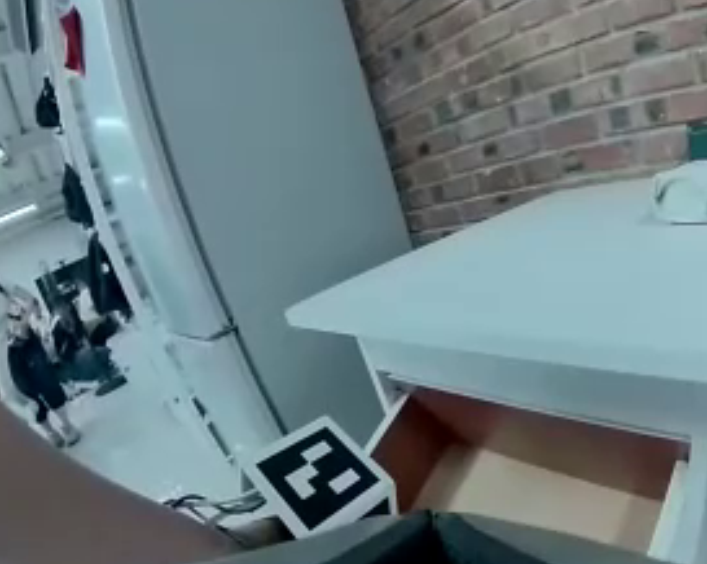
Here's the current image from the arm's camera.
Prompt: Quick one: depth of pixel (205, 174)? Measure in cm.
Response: 73.1 cm.

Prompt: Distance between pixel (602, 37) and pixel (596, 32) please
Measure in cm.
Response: 1.5 cm.

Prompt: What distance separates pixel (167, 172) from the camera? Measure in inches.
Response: 27.1 in.

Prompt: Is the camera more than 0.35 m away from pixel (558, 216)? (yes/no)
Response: Yes.

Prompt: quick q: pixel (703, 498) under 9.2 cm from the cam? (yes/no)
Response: No.

